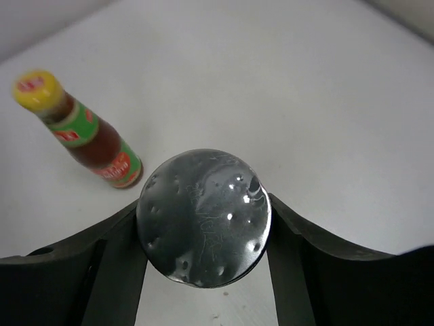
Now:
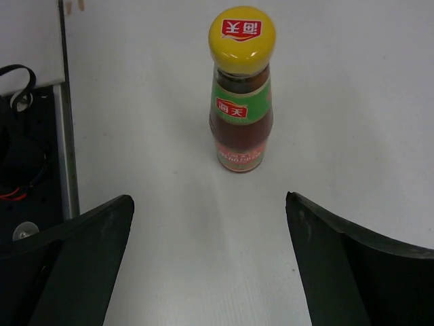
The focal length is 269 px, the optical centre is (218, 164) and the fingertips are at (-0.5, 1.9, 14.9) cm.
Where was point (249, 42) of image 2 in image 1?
[40, 89]
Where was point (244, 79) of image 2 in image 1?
[54, 113]
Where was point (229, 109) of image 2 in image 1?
[64, 137]
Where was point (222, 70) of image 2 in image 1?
[40, 115]
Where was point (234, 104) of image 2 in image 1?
[64, 132]
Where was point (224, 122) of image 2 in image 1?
[71, 148]
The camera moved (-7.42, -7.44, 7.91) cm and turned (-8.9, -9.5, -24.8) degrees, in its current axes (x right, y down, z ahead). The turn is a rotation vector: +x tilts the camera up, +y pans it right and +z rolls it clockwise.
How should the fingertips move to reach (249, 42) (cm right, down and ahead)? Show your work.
Match in image 1: (40, 89)
Lens distortion: small
With the camera's turn undone = (40, 89) rotated by (8.9, 9.5, 24.8) degrees = (141, -9)
Parallax in x = 141 - 249 = -108 px
Pixels from centre = 141 - 218 = -77 px
Depth = (focal length · move right - pixels from centre · move ahead) / parallax = (269 · (-7.42) - (-77) · 7.91) / (-108) = (-1995.98 - (-609.07)) / (-108) = -1386.91 / (-108) = 12.8 cm
Right of the camera = (x - centre x) · depth / focal length = (249 - 218) · 12.8 / 269 = 1.5 cm
Down from the camera = (y - centre y) · depth / focal length = (42 - 164) · 12.8 / 269 = -5.8 cm
Offset = (right, down, depth) - fingertips = (1.5, -5.8, 12.8) - (-0.5, 1.9, 14.9) = (2.0, -7.7, -2.1) cm
Between the fingers? no
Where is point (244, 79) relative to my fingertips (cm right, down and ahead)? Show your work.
Match in image 1: (54, 113)
Lens distortion: small
With the camera's turn undone = (54, 113) rotated by (8.9, 9.5, 24.8) degrees = (145, 20)
Parallax in x = 145 - 244 = -99 px
Pixels from centre = 145 - 218 = -73 px
Depth = (focal length · move right - pixels from centre · move ahead) / parallax = (269 · (-7.42) - (-73) · 7.91) / (-99) = (-1995.98 - (-577.43)) / (-99) = -1418.55 / (-99) = 14.3 cm
Right of the camera = (x - centre x) · depth / focal length = (244 - 218) · 14.3 / 269 = 1.4 cm
Down from the camera = (y - centre y) · depth / focal length = (79 - 164) · 14.3 / 269 = -4.5 cm
Offset = (right, down, depth) - fingertips = (1.4, -4.5, 14.3) - (-0.5, 1.9, 14.9) = (1.9, -6.4, -0.6) cm
Between the fingers? no
